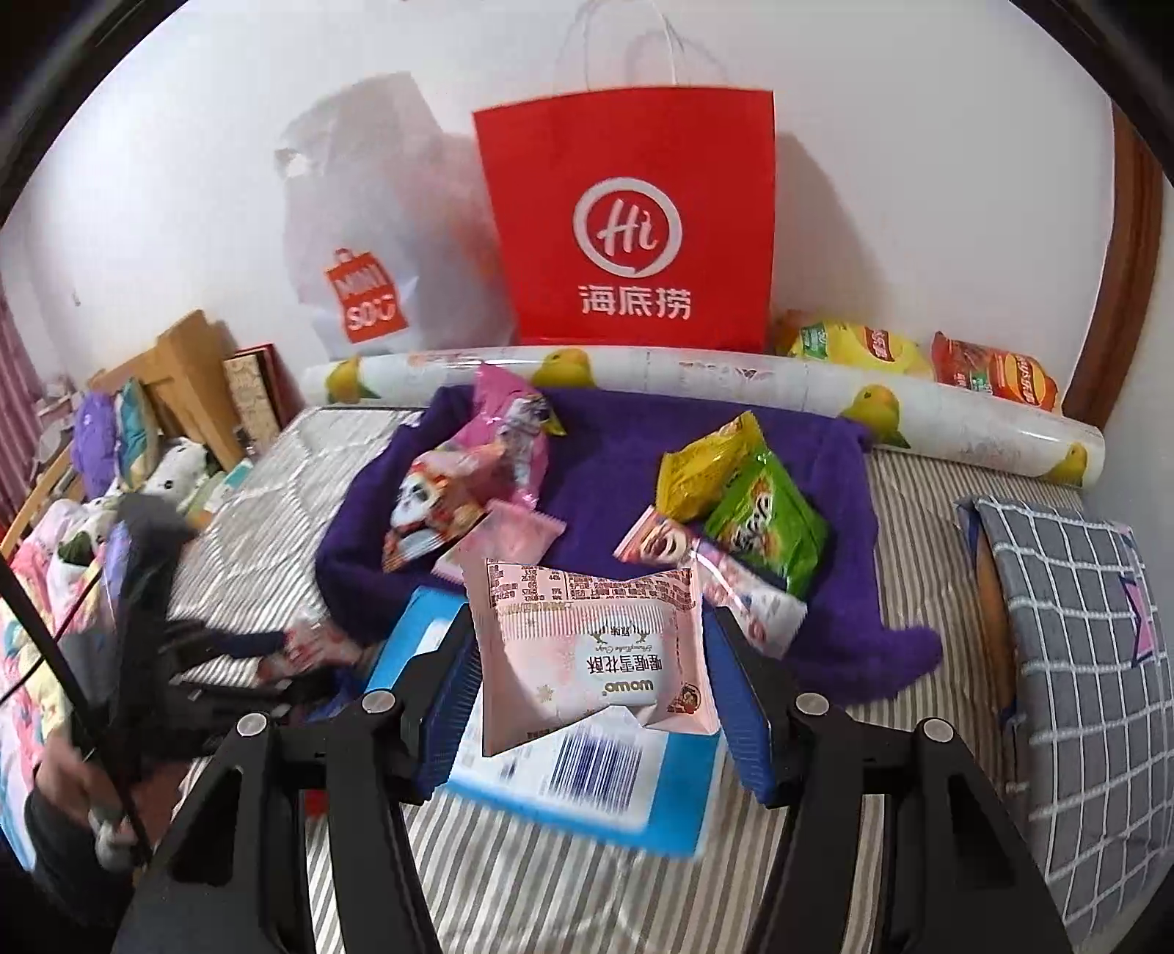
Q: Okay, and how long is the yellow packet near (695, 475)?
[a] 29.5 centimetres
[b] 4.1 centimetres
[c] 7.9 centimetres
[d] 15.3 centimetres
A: c
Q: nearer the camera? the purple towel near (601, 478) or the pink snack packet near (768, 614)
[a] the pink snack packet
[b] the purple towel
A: a
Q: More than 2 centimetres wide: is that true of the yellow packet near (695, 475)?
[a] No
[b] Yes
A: b
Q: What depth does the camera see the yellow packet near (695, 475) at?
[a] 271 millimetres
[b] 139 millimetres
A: a
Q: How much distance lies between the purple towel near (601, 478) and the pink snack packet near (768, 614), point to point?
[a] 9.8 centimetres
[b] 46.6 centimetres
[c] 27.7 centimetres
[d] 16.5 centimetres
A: d
